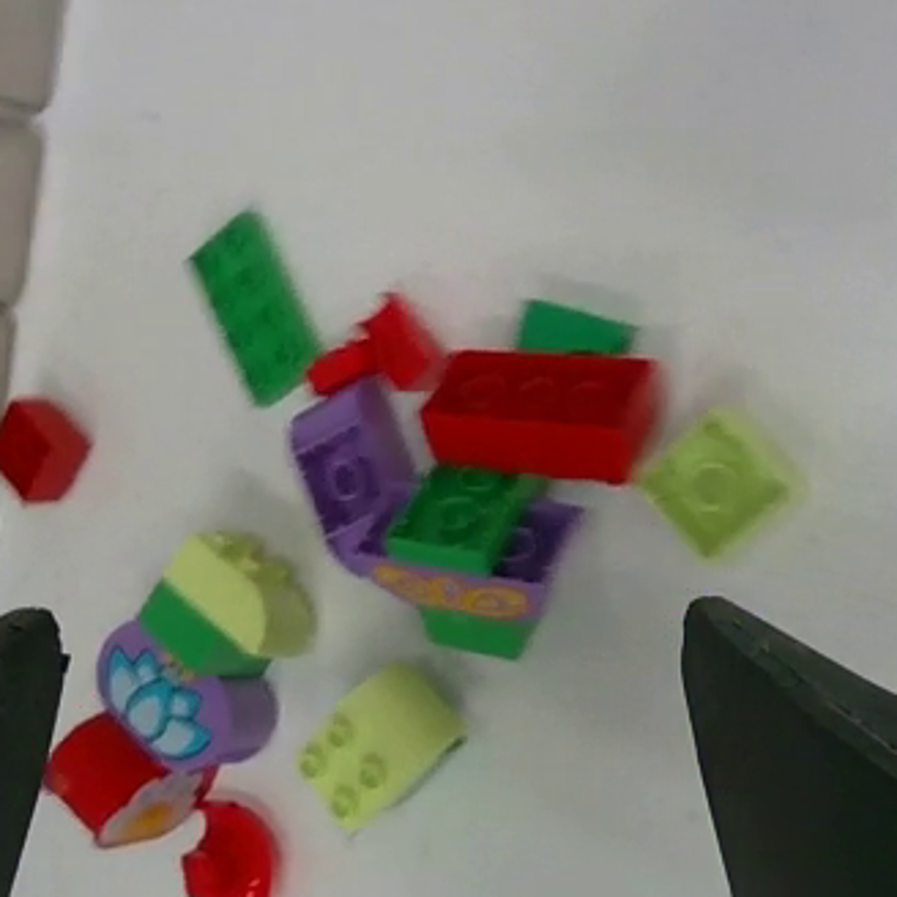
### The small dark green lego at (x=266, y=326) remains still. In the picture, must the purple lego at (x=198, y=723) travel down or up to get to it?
Up

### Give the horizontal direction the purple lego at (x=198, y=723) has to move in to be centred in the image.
Right

